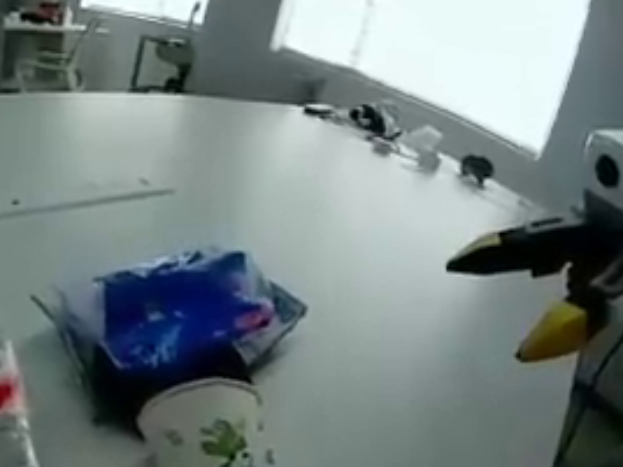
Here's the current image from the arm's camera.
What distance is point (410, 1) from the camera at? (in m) Maybe 2.529 metres.
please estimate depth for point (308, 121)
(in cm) Somewhere near 158.7 centimetres.
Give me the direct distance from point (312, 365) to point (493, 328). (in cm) They're about 32.4 centimetres apart.
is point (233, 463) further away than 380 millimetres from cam No.
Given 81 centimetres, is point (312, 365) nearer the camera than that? Yes.
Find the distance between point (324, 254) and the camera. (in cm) Maybe 63.3 centimetres.
